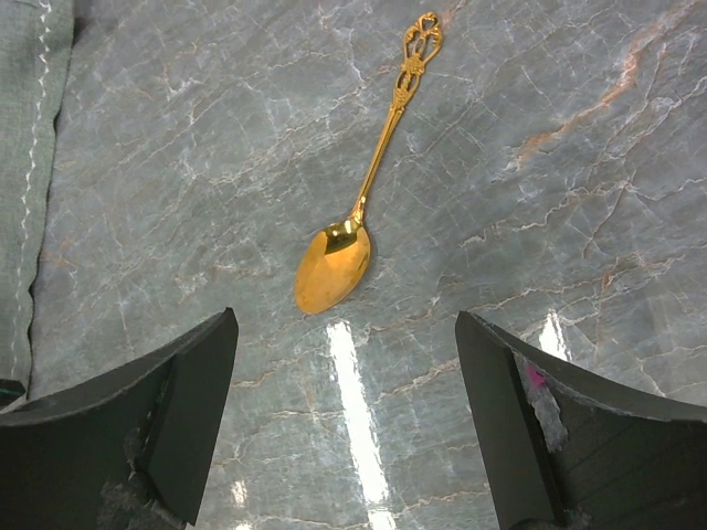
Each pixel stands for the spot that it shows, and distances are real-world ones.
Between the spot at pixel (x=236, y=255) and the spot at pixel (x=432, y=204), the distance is 14 cm.
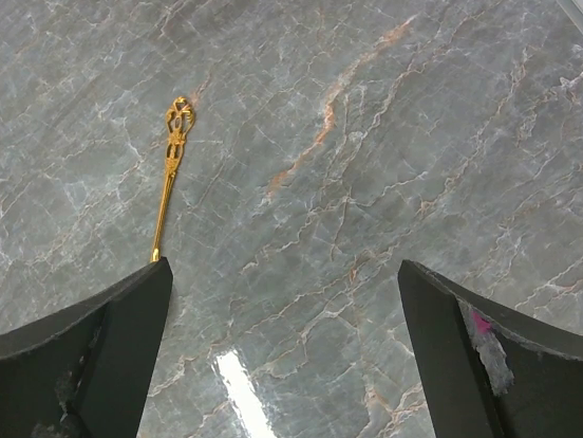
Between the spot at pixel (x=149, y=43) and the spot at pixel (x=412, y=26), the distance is 22 cm.
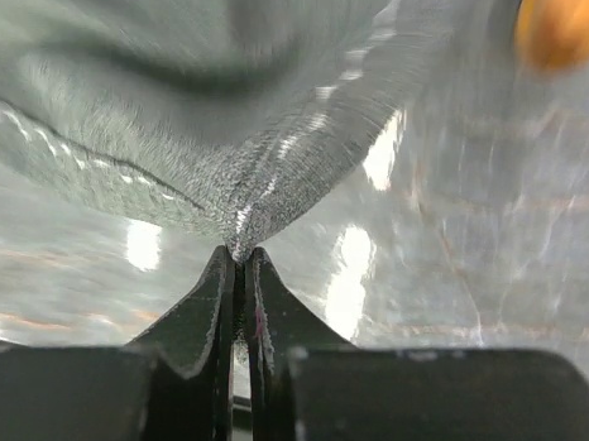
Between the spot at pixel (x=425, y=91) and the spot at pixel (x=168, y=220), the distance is 14 cm.
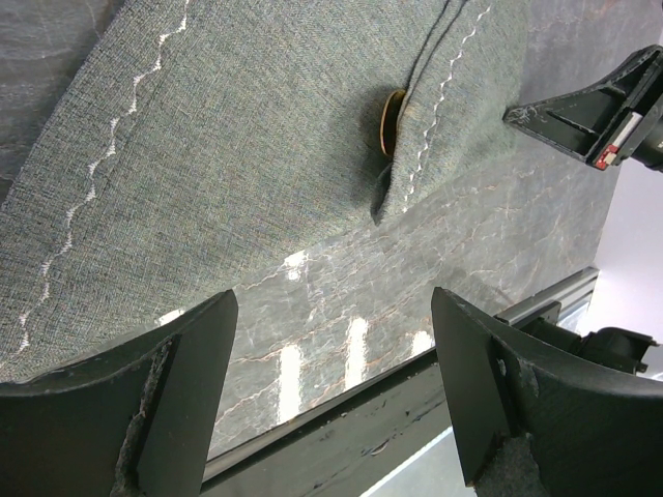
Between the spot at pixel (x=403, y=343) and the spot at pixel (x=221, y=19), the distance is 30 cm.
